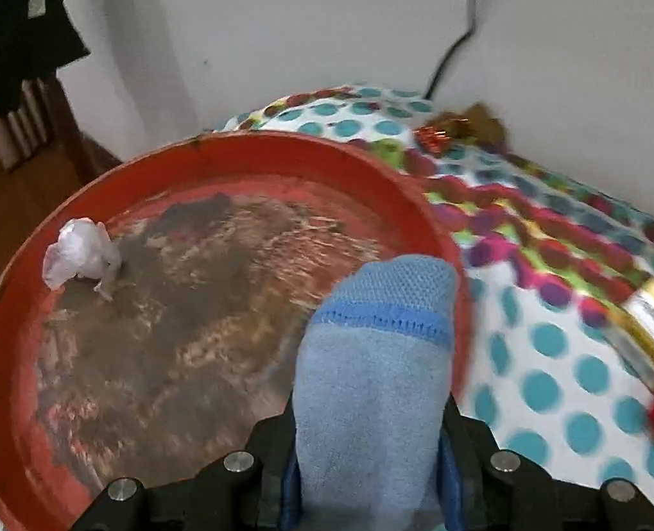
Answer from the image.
Find the distance between the surface at x=53, y=245 and the camera. -> about 9.1 inches
Which object lies further away from the lens, the surface at x=377, y=459 or the surface at x=252, y=354? -> the surface at x=252, y=354
What's the range from the camera to the surface at x=402, y=214? -> about 9.9 inches
Along the optical axis, what's the offset from the surface at x=195, y=308 to the surface at x=427, y=126? -> about 3.9 inches
Tell me the distance from the viewpoint to the surface at x=275, y=350. -> about 8.5 inches
